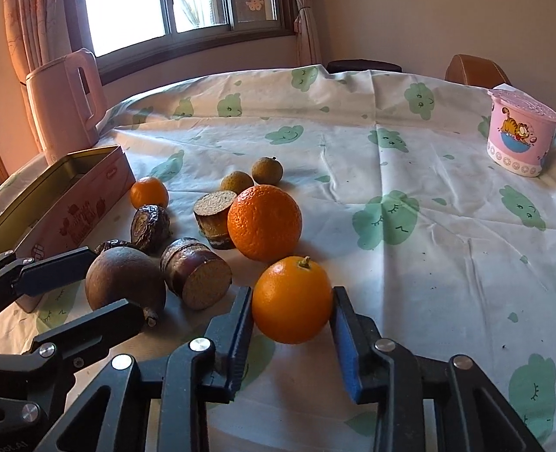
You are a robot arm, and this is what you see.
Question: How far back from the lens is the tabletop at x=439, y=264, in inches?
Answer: About 5.8 inches

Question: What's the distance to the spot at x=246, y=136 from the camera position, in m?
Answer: About 0.325 metres

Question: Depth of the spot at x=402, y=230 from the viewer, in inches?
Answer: About 6.7 inches

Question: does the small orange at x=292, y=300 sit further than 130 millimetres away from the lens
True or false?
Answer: False

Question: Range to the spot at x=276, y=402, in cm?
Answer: About 10.1 centimetres

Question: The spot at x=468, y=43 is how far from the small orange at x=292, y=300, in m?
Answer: About 2.471 metres

